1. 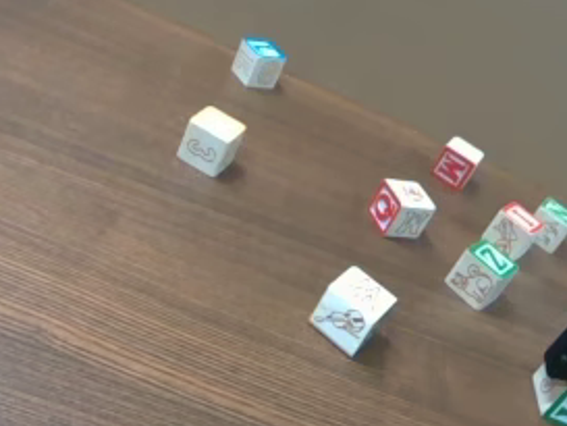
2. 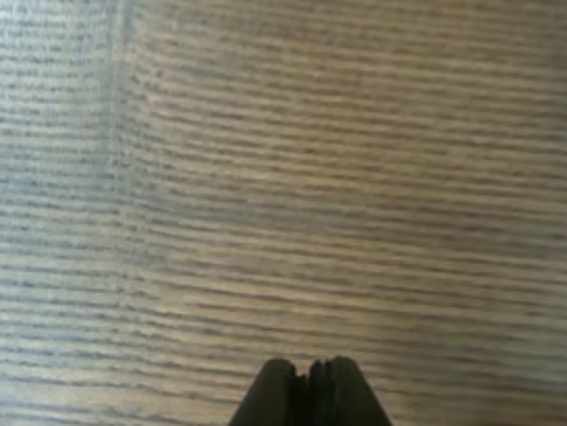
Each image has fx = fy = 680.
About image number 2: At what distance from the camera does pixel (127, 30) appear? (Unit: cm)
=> 12.1
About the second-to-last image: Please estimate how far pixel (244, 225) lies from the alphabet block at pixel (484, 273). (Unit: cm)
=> 15.6
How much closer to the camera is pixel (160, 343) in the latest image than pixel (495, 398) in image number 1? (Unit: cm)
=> 24.1
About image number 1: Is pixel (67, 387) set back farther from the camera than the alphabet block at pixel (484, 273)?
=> no
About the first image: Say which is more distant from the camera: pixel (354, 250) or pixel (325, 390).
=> pixel (354, 250)
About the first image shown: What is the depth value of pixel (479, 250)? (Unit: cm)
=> 43.6
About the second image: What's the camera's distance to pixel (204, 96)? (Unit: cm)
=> 12.4
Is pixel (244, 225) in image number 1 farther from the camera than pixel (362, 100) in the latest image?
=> yes
